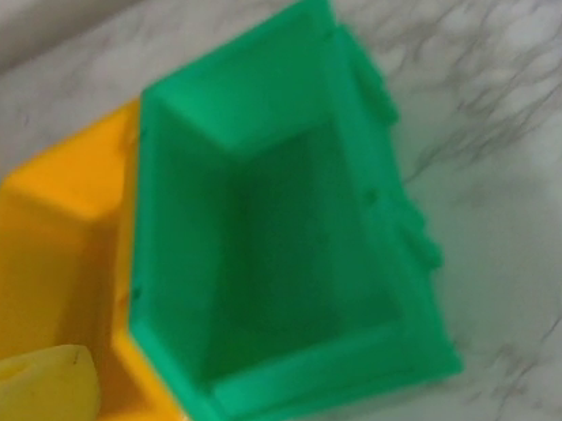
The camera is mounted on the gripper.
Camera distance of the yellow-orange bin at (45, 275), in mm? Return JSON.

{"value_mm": 322}

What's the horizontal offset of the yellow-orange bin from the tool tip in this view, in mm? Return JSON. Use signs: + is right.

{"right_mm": -192}

